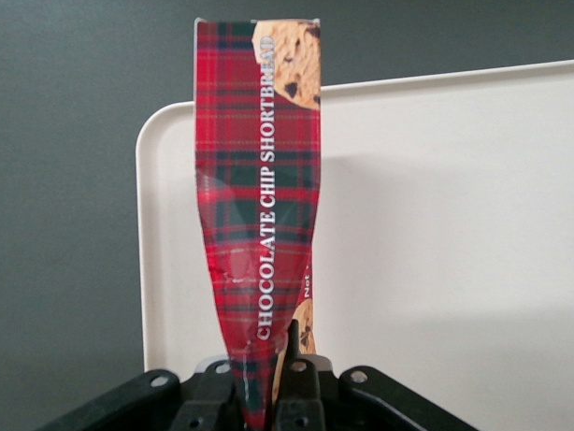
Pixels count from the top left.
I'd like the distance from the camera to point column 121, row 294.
28.0 cm
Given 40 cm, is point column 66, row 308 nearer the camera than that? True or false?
True
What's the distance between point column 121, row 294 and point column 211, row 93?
22.6 cm
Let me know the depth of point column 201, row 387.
10.6 cm
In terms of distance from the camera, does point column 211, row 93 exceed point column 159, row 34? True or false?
False
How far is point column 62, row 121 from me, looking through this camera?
29.5 cm
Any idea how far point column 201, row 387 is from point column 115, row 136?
24.4 cm
